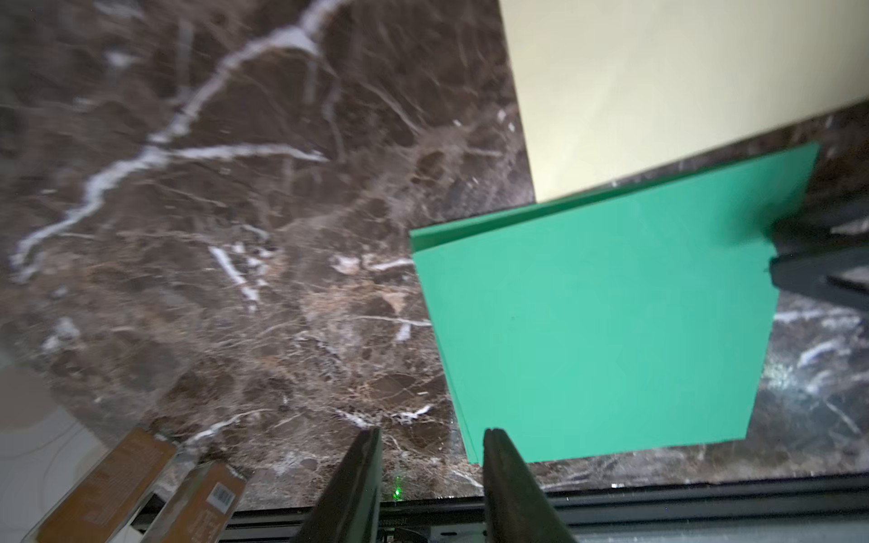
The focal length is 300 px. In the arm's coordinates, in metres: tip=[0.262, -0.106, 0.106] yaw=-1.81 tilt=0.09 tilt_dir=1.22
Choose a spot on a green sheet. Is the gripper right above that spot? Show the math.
Green sheet: at (602, 300)
Going straight down, the gripper lands at: (444, 288)
Gap right in the picture ≈ 0.089 m
Gap up in the picture ≈ -0.004 m
Picture right, in the arm's axes = (cos(yaw), sin(yaw)) = (cos(-1.81), sin(-1.81)) = (-0.237, -0.972)
Picture up, in the arm's axes = (-sin(yaw), cos(yaw)) = (0.972, -0.237)
Move = gap right · picture right + gap up · picture up = 0.089 · (-0.237, -0.972) + (-0.004) · (0.972, -0.237) = (-0.025, -0.086) m
New position = tip + move = (0.262, -0.106) + (-0.025, -0.086) = (0.237, -0.192) m
Distance to move = √((-0.025)² + (-0.086)²) = 0.090 m
Lined up (within 0.02 m)? 0.090 ≥ 0.02, so no
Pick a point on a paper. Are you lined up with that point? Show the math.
Paper: at (647, 82)
Going straight down, the gripper lands at: (444, 288)
Gap right in the picture ≈ 0.083 m
Gap up in the picture ≈ 0.098 m
Picture right, in the arm's axes = (cos(yaw), sin(yaw)) = (cos(-1.81), sin(-1.81)) = (-0.237, -0.972)
Picture up, in the arm's axes = (-sin(yaw), cos(yaw)) = (0.972, -0.237)
Move = gap right · picture right + gap up · picture up = 0.083 · (-0.237, -0.972) + 0.098 · (0.972, -0.237) = (0.076, -0.104) m
New position = tip + move = (0.262, -0.106) + (0.076, -0.104) = (0.338, -0.210) m
Distance to move = √(0.076² + (-0.104)²) = 0.129 m
Lined up (within 0.02 m)? 0.129 ≥ 0.02, so no
